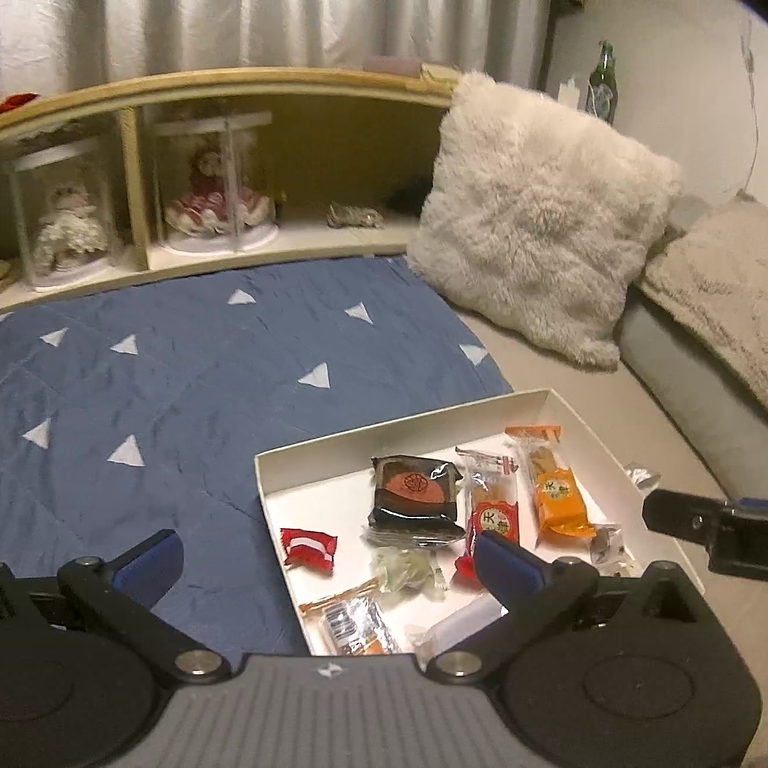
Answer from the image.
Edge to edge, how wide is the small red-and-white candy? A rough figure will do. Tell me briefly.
Around 3 cm across.
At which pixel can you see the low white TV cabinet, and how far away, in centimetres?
I can't answer that: there isn't a low white TV cabinet in the photo.
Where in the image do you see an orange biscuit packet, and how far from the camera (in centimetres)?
(554,489), 36 cm
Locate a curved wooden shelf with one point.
(199,262)
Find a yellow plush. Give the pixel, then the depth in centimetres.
I can't spot any yellow plush.
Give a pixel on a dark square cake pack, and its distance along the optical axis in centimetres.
(415,494), 35 cm
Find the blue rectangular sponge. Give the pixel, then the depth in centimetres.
This image doesn't seem to have a blue rectangular sponge in it.
